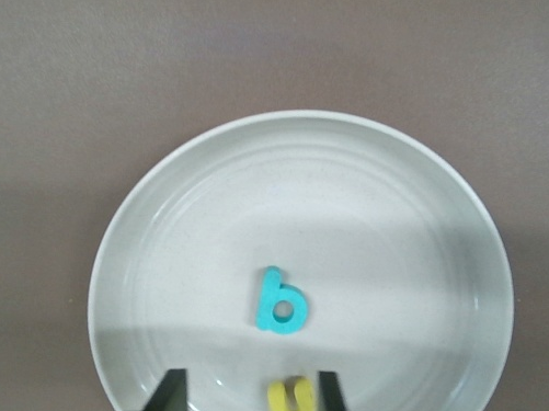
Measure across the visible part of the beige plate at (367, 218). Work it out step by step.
True size ≈ 19.5 cm
Edge pixels: (98, 375), (493, 223)
Size in the image = √((493 - 98)² + (375 - 223)²) = 423 px
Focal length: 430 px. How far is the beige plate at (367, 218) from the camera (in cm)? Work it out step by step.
Depth = focal length × true size / size in the image = 430 × 19.5 / 423 = 19.8 cm
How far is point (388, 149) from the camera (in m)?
0.189
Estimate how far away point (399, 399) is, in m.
0.226
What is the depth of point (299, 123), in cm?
18.3
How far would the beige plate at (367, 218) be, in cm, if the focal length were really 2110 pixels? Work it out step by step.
Depth = focal length × true size / size in the image = 2110 × 19.5 / 423 = 97.3 cm
